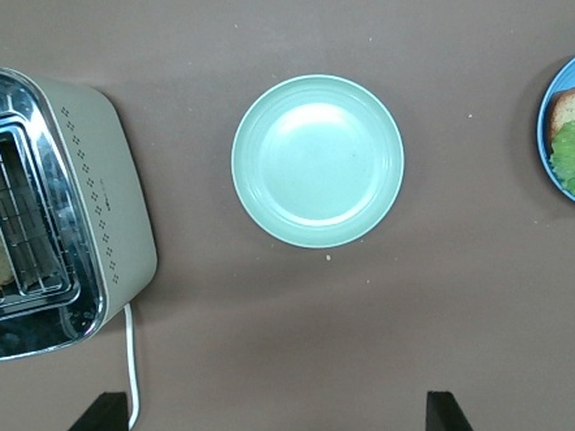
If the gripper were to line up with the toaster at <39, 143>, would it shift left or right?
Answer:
left
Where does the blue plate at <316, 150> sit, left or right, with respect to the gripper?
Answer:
right
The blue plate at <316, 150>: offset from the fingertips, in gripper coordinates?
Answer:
right 1.6 centimeters, then up 9.5 centimeters, then forward 43.8 centimeters
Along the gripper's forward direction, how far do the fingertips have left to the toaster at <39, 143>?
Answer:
~26.3 centimeters
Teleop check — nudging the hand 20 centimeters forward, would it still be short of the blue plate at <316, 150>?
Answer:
yes
